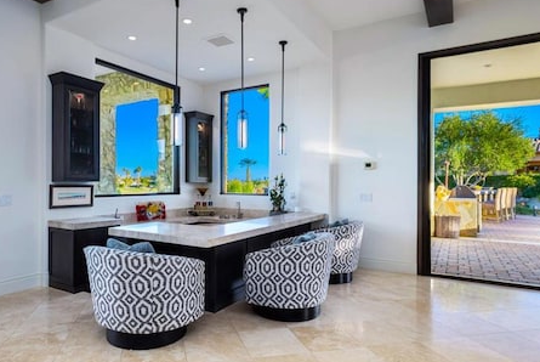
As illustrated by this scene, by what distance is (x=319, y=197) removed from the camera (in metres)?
5.78

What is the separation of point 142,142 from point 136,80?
95 centimetres

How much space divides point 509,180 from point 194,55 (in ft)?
32.4

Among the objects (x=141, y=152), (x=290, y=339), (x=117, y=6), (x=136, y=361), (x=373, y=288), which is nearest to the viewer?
(x=136, y=361)

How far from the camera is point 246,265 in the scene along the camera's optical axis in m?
3.42

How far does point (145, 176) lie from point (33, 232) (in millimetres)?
1945

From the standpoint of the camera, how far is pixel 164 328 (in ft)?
8.84

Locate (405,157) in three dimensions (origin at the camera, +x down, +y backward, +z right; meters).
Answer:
(-0.32, -5.41, 1.82)

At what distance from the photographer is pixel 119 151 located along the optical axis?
533 cm

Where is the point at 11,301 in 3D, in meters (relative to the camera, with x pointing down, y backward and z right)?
(1.25, -3.61, -2.67)

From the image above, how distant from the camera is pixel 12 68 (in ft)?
12.9

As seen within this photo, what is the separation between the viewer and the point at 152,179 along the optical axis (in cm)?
593

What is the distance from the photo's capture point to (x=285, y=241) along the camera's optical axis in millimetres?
3941

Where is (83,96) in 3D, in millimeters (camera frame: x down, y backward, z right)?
(-1032, -4402, -2292)

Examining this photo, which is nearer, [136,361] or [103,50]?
[136,361]

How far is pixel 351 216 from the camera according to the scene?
576 centimetres

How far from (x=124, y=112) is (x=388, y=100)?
12.5 feet

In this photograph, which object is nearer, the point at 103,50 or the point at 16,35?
the point at 16,35

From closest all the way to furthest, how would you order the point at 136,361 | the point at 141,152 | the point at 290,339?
the point at 136,361, the point at 290,339, the point at 141,152

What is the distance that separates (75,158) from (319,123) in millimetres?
3473

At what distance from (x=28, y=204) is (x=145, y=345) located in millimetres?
2514

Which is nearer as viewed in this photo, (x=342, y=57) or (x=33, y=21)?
(x=33, y=21)

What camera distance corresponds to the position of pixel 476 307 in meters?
4.00
